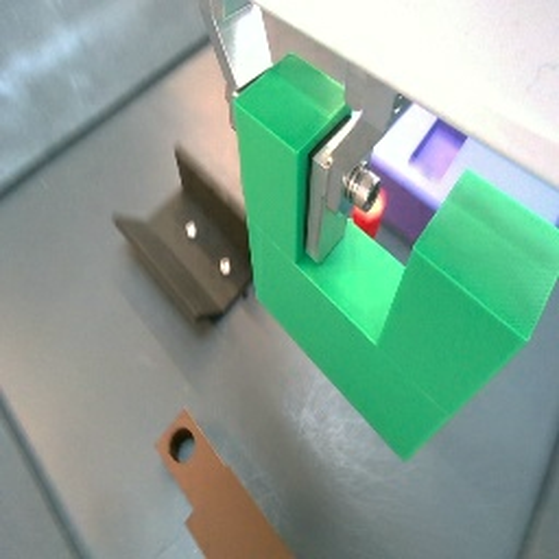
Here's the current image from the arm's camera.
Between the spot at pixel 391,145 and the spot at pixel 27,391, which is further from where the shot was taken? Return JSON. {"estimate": "spot at pixel 391,145"}
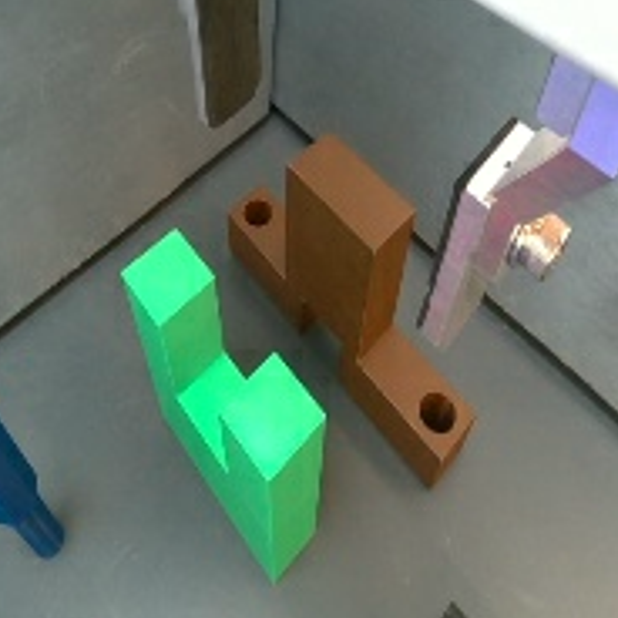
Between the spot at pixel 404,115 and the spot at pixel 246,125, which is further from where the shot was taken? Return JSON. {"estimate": "spot at pixel 246,125"}
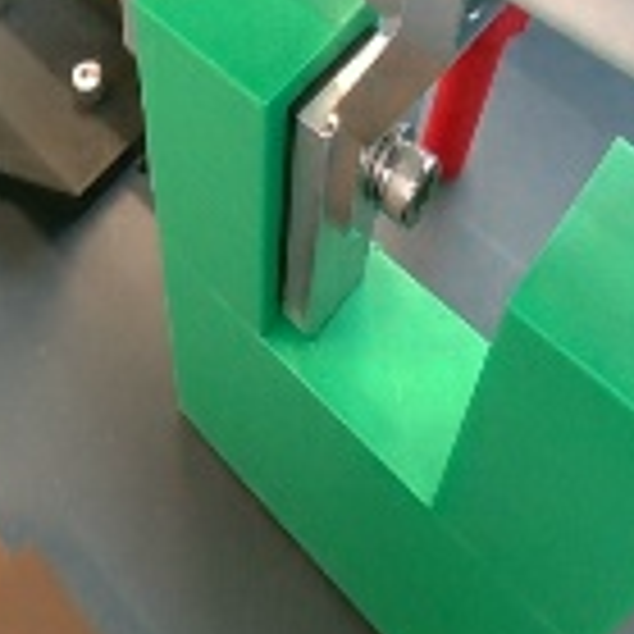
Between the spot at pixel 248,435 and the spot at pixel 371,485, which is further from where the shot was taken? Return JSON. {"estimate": "spot at pixel 248,435"}
